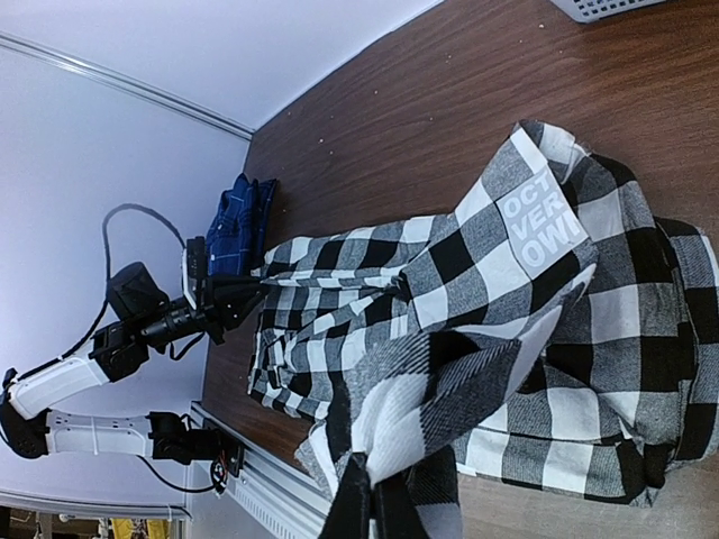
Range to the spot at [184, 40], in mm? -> 650 mm
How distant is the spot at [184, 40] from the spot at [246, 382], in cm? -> 70.8 cm
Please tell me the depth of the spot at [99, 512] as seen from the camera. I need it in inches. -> 23.3 in
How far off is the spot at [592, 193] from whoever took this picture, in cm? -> 25.6 cm
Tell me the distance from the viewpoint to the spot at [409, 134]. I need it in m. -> 0.469 m
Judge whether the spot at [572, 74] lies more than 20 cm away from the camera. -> yes
